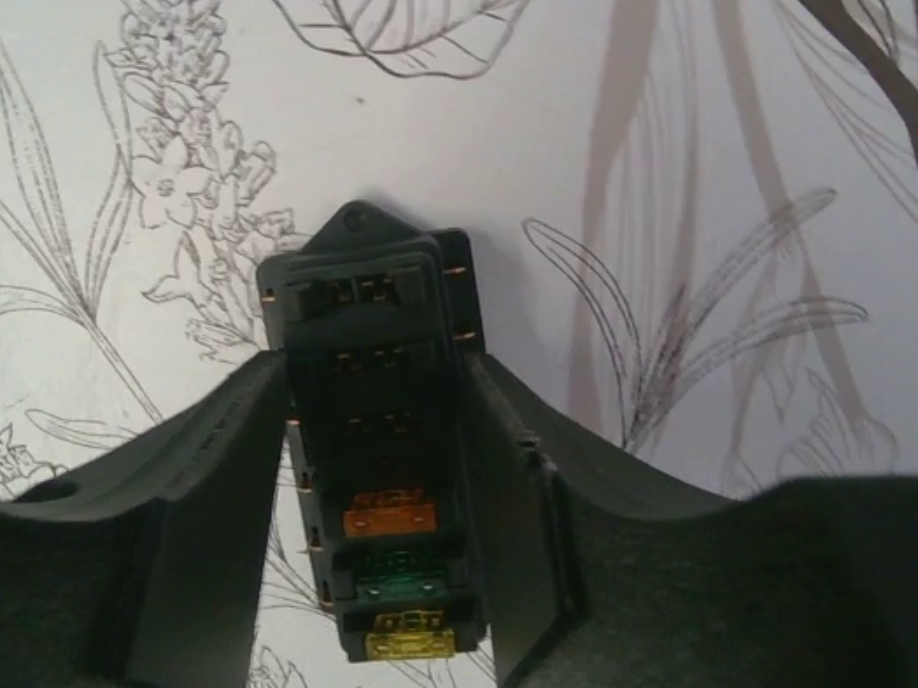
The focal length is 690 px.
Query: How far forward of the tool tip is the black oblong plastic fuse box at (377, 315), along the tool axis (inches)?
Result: 0.3
